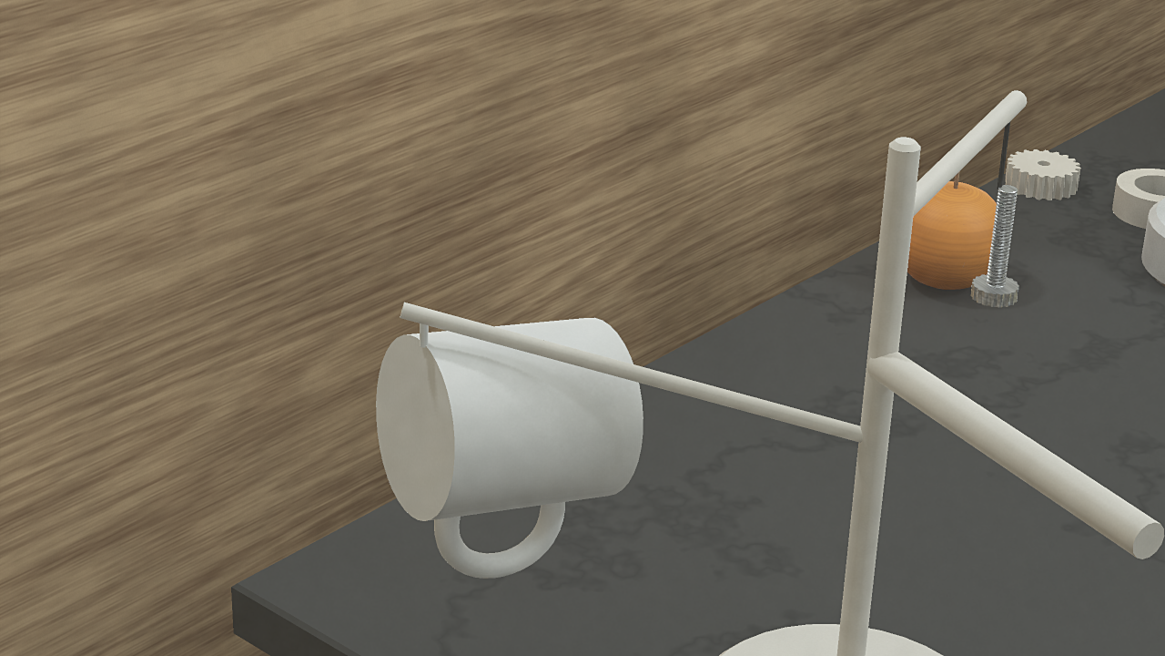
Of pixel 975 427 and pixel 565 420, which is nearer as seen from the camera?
pixel 975 427

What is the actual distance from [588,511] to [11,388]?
0.964 feet

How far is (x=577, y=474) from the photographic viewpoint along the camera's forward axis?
32.74 inches

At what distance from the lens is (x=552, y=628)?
0.956m

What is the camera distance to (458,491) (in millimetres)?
808

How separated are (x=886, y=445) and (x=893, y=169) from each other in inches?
4.47

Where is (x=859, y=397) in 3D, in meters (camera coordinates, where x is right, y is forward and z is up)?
(0.146, 1.150, -0.037)

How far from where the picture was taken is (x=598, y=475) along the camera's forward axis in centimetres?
83.7

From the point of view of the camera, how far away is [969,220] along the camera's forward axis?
1232 mm

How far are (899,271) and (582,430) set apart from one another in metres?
0.133

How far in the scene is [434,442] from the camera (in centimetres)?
81.4

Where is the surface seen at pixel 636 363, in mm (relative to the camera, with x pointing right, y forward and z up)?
(37, 1500, -24)

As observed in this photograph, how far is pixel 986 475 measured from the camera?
1083mm

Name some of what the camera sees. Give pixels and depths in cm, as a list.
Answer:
- gear (1043, 174): 138.4 cm
- mug (504, 433): 80.8 cm

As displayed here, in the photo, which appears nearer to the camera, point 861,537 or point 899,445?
point 861,537

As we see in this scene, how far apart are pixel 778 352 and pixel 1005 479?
0.164 m

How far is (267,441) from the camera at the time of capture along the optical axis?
1.239 meters

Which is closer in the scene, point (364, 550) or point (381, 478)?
point (364, 550)
